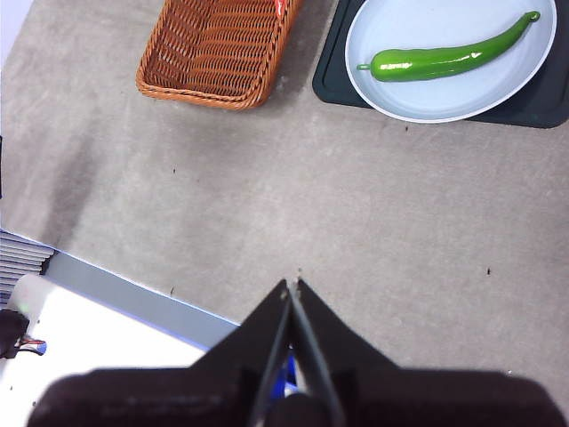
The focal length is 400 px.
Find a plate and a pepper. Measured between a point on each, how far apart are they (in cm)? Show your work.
Plate: at (386, 24), depth ~ 45.9 cm
Pepper: at (392, 64), depth ~ 41.3 cm
Offset in the image plane ~ 6.3 cm
Depth offset = 45.9 - 41.3 = 4.6 cm
Total distance = sqrt(offset in the image plane**2 + depth offset**2) = sqrt(6.3**2 + 4.6**2) = 7.8 cm
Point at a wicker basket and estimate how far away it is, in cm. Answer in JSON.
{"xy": [214, 51], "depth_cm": 54.0}
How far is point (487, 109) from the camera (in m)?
0.373
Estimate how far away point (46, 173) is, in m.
0.621
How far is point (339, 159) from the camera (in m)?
0.445
